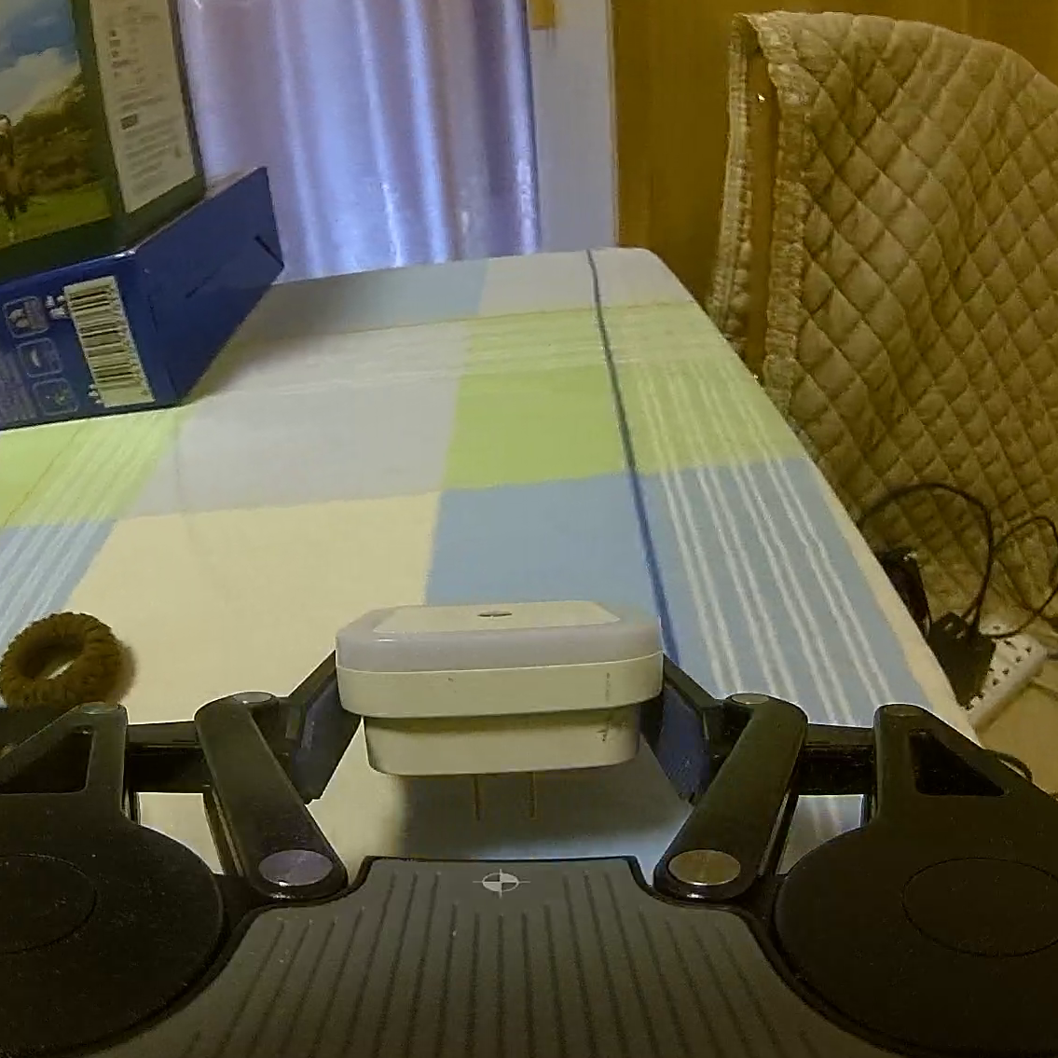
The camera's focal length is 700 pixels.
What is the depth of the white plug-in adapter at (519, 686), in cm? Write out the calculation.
Physical size ~ 5.4 cm
Edges: (339, 695), (663, 679)
Size in pixels = sqrt((663 - 339)**2 + (695 - 679)**2) = 324 px
Distance from the camera = focal length * physical size / size in pixels = 700 * 5.4 / 324 = 11.7 cm
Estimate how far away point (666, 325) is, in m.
0.38
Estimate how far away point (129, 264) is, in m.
0.30
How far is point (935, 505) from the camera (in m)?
0.54
